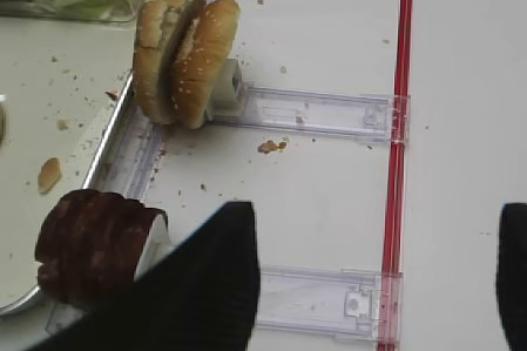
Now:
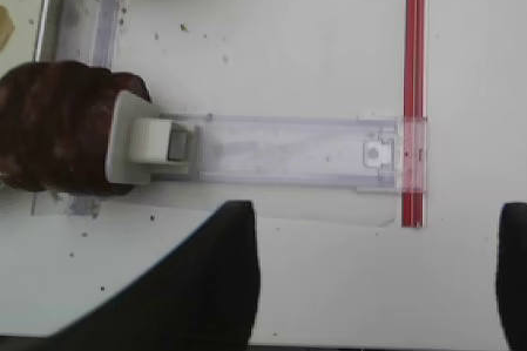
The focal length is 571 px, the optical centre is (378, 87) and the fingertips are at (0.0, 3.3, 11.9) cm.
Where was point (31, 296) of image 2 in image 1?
out of view
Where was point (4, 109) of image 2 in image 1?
[62, 218]
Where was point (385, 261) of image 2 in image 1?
out of view
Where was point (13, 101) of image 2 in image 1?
[69, 213]
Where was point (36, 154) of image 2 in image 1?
[76, 261]
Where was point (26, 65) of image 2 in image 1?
[82, 190]
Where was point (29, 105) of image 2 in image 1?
[81, 219]
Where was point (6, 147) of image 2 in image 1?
[53, 251]
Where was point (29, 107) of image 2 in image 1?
[81, 220]
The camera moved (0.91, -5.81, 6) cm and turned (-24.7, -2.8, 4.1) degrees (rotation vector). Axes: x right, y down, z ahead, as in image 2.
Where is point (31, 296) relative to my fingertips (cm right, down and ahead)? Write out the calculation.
In image 1: out of view, so can't triangulate
Depth by eye ≈ 27.6 cm
Right of the camera ≈ -16.6 cm
Down from the camera ≈ 10.0 cm
Offset = (right, down, depth) - fingertips = (-16.6, 10.0, 27.6) - (0.0, 3.3, 11.9) = (-16.6, 6.7, 15.7) cm
Between the fingers? no
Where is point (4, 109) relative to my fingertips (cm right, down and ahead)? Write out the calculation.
In image 1: (62, 218)
Lens distortion: small
With the camera's turn undone = (62, 218) rotated by (24.7, 2.8, -4.1) degrees = (102, -11)
Disparity in y = -11 - 109 = -120 px
Pixels from centre = -11 - 87 = -98 px
Depth = (focal length · move down - pixels from centre · move ahead) / disparity = (571 · (-5.81) - (-98) · 6) / (-120) = (-3317.51 - (-588)) / (-120) = -2729.51 / (-120) = 22.7 cm
Right of the camera = (x - centre x) · depth / focal length = (4 - 378) · 22.7 / 571 = -14.9 cm
Down from the camera = (y - centre y) · depth / focal length = (109 - 87) · 22.7 / 571 = 0.9 cm
Offset = (right, down, depth) - fingertips = (-14.9, 0.9, 22.7) - (0.0, 3.3, 11.9) = (-14.9, -2.4, 10.8) cm
Between the fingers? no
